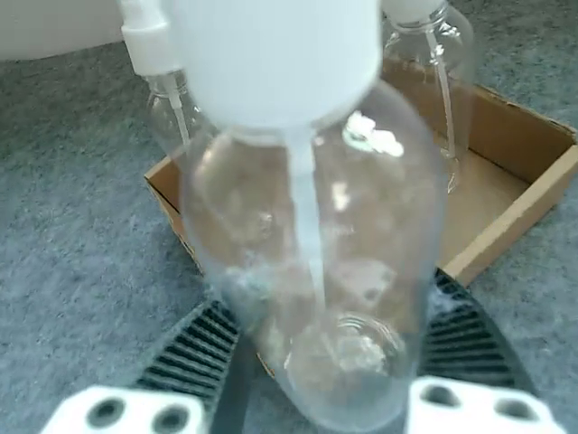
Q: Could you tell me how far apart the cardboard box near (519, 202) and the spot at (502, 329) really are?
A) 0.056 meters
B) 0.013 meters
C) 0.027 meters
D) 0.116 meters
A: A)
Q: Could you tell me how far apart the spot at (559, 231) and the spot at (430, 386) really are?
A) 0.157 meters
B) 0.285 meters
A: A)
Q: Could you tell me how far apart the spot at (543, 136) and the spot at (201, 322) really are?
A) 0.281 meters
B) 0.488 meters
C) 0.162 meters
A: C)
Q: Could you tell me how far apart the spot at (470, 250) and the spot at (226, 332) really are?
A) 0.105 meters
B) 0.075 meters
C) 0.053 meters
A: A)
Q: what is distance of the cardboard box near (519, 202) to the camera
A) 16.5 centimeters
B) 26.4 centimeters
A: A)
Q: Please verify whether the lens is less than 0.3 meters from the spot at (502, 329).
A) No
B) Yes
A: B)
